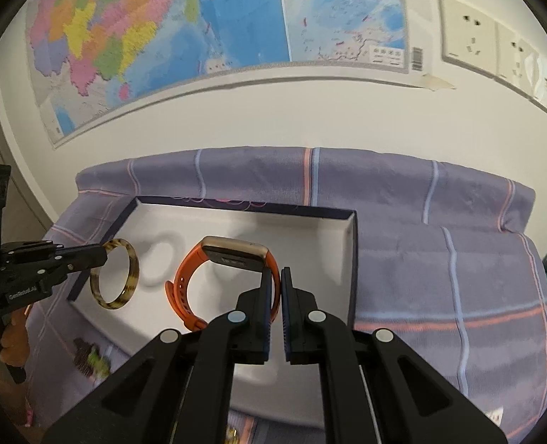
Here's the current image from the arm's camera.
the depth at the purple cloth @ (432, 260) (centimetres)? Roughly 17.5 centimetres.
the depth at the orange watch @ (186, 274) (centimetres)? Roughly 13.0 centimetres.
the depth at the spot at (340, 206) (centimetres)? Roughly 28.5 centimetres.
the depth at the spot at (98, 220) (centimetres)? Roughly 30.3 centimetres.
